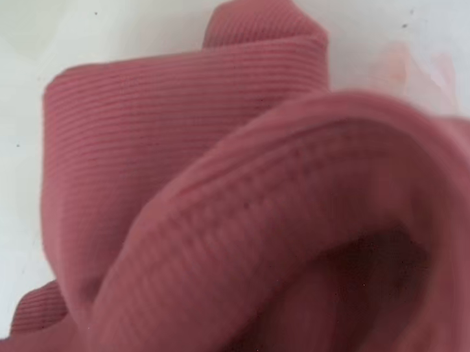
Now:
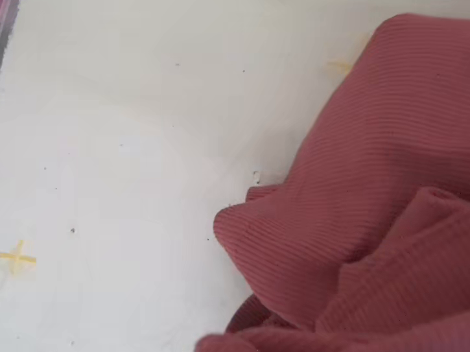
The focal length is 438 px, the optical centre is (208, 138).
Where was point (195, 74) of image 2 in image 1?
out of view
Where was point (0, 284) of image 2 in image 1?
out of view
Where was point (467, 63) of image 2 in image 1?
[132, 125]
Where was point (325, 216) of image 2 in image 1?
[48, 340]
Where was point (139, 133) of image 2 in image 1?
out of view
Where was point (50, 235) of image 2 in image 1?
out of view
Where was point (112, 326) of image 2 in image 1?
out of view
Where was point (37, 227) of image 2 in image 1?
out of view
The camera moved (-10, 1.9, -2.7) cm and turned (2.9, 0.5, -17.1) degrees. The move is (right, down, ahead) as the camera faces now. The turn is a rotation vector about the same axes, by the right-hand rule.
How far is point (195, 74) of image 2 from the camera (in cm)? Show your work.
Same point in image 1: out of view, so can't triangulate
Depth by eye ~ 22.3 cm
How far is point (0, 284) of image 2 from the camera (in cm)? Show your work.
Same point in image 1: out of view, so can't triangulate
Depth by eye ~ 23.4 cm
